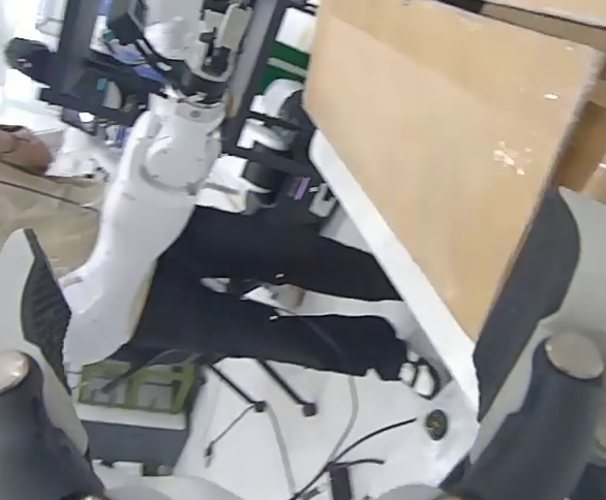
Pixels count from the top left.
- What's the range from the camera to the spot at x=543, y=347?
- 3.1 in
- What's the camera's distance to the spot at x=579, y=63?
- 6.9 in
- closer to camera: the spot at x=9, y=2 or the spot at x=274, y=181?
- The spot at x=274, y=181
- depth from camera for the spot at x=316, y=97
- 16.8 in
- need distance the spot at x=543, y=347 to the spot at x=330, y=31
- 15.4 in
